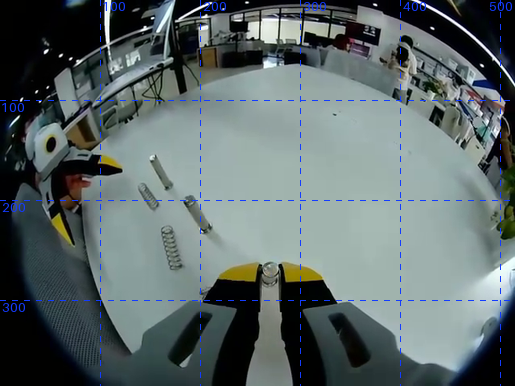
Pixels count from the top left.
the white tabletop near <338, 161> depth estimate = 27 centimeters.
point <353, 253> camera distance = 17 centimeters.
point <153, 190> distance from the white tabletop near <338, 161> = 31 centimeters.
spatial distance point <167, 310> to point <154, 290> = 3 centimeters.
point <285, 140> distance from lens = 30 centimeters.
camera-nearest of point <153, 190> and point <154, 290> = Point <154, 290>.
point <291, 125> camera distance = 34 centimeters.
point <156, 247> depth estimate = 17 centimeters.
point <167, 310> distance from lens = 13 centimeters.
